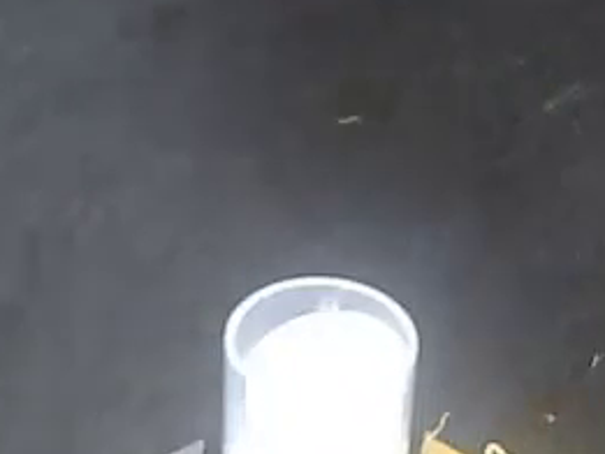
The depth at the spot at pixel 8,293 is 0.160 metres.
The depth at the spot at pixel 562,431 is 0.172 metres.
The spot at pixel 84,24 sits 0.143 metres from the camera.
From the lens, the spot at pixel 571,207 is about 0.155 metres away.
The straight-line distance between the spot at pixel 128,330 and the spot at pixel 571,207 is 0.070 metres.
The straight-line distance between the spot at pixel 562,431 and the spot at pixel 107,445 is 0.076 metres.
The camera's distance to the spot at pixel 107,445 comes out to 0.172 metres.
